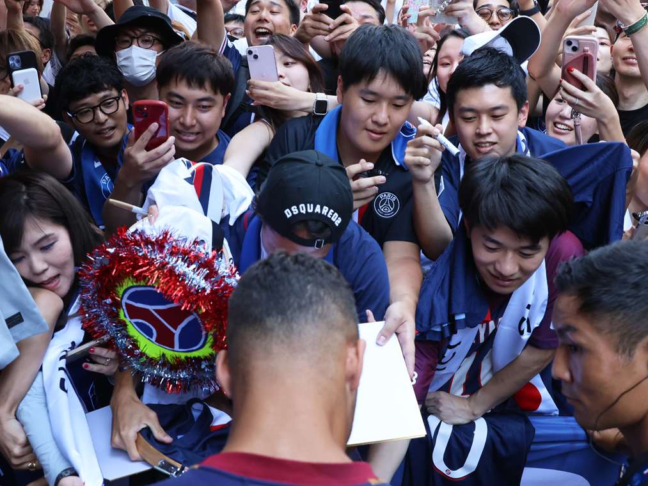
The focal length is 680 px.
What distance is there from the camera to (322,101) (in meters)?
3.26

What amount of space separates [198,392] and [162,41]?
2.38m

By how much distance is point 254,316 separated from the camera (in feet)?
4.40

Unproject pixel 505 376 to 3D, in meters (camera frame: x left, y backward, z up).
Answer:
(-0.66, -2.58, -0.48)

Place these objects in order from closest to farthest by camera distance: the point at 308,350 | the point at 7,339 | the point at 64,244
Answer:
the point at 308,350
the point at 7,339
the point at 64,244

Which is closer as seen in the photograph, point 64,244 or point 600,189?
point 64,244

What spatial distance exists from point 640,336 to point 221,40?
2.87 meters

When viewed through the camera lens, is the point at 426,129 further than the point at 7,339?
Yes

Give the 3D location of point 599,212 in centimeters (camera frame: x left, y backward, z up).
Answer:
(-104, -271, 12)

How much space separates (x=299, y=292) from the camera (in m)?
1.37

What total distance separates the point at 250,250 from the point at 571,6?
2270 millimetres

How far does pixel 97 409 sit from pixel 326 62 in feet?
8.78

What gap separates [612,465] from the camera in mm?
2682

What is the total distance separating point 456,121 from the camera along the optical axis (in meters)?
3.03

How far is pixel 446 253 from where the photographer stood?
8.52 feet

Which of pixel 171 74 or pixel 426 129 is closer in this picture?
pixel 426 129

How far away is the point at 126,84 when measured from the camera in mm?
3537

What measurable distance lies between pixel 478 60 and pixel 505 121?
0.95ft

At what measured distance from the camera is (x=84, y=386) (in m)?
2.28

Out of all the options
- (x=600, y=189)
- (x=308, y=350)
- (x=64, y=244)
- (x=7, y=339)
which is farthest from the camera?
(x=600, y=189)

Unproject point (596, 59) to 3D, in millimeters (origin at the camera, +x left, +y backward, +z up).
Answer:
(-1174, -3050, 799)

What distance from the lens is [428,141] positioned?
252 centimetres

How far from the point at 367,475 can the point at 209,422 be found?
1.08m
